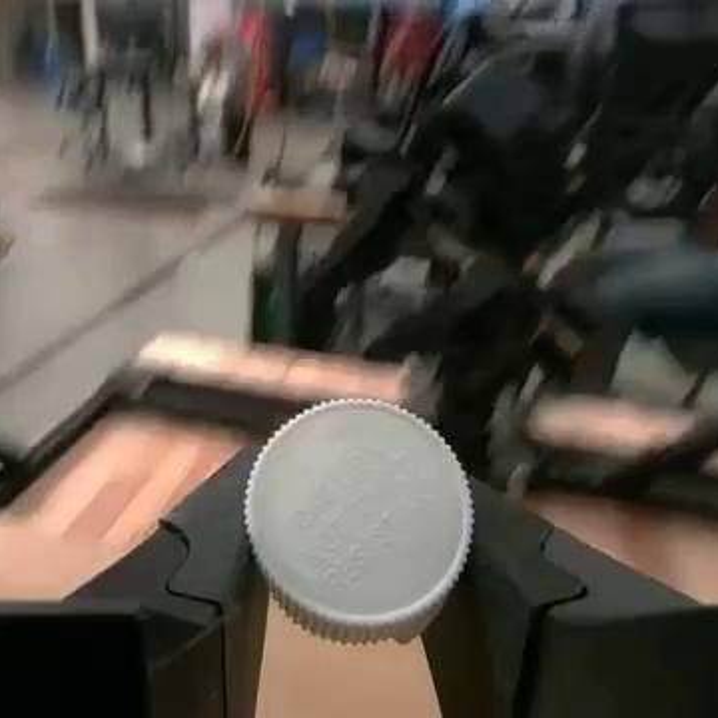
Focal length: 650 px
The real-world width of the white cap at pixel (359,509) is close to 26 millimeters.
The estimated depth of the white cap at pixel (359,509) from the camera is 75 millimeters.
